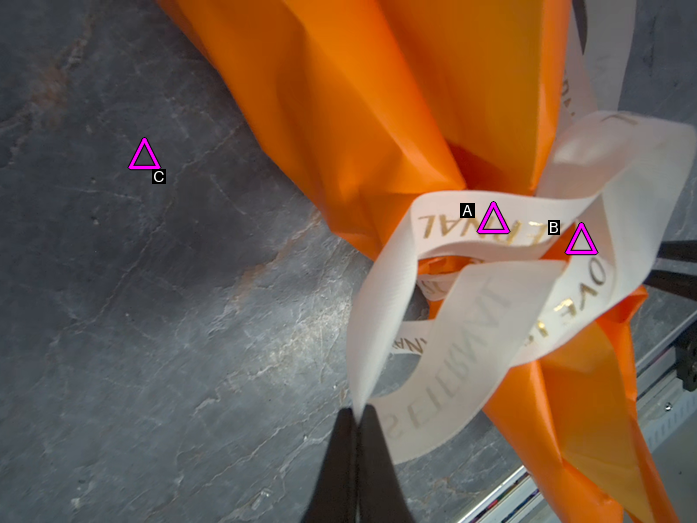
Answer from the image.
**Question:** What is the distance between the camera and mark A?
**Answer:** 8.9 centimetres

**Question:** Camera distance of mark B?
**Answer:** 9.5 centimetres

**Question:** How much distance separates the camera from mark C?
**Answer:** 12.3 centimetres

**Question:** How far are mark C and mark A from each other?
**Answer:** 13.7 centimetres

